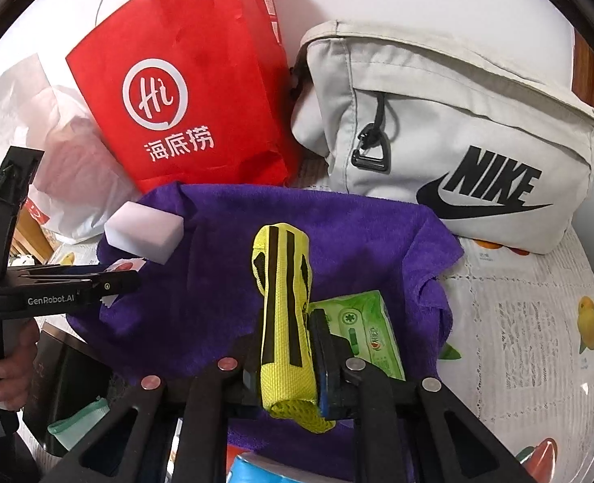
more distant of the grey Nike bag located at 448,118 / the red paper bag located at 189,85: red paper bag
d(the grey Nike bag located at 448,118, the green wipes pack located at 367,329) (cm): 16.0
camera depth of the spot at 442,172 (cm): 16.5
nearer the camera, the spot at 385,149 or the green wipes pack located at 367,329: green wipes pack located at 367,329
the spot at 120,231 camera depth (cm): 22.0
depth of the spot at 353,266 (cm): 20.0
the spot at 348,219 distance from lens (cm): 22.0
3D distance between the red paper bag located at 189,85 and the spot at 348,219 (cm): 19.7
